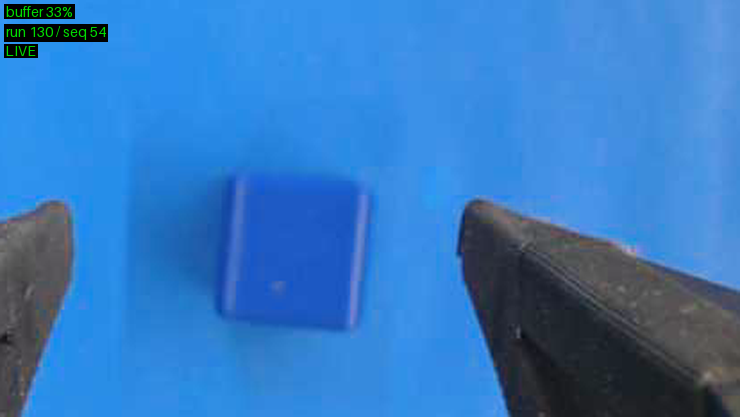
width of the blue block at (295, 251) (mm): 40
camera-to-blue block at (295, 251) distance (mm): 309
